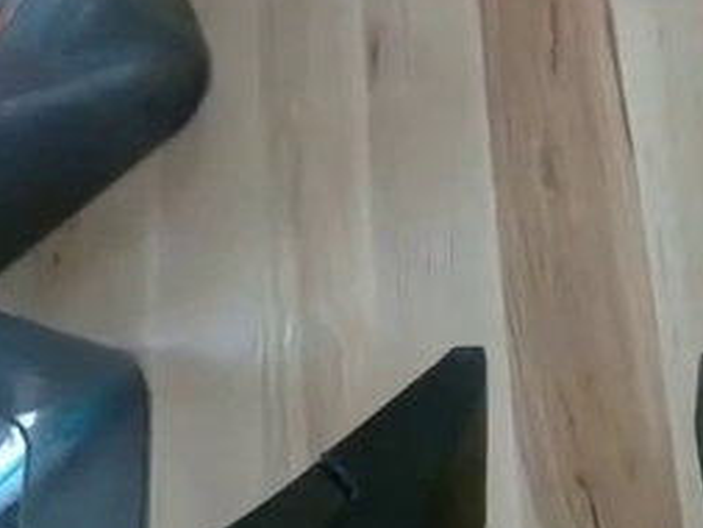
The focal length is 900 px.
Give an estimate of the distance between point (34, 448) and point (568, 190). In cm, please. approximately 17.5 cm
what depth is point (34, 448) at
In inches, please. approximately 11.3 in
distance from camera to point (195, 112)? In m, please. approximately 0.353 m
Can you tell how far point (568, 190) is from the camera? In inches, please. approximately 10.1 in
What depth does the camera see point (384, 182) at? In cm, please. approximately 29.5 cm
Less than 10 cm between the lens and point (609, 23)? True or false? false
